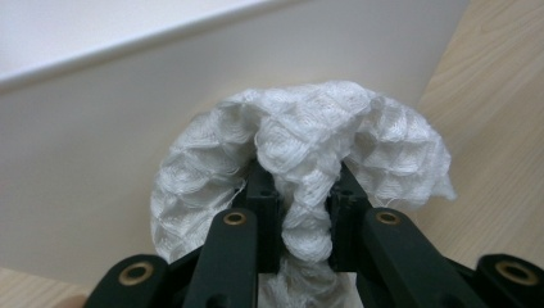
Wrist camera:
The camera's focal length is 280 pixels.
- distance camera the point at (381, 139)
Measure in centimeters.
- It's 9.4 cm away.
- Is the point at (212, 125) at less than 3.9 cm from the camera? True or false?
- False
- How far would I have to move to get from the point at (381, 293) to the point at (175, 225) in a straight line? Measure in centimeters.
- About 6.7 cm apart.
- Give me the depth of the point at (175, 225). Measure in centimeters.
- Somewhere near 9.5 cm.
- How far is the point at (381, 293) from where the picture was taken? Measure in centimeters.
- Depth: 6.3 cm.
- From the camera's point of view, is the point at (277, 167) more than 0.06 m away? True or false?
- True
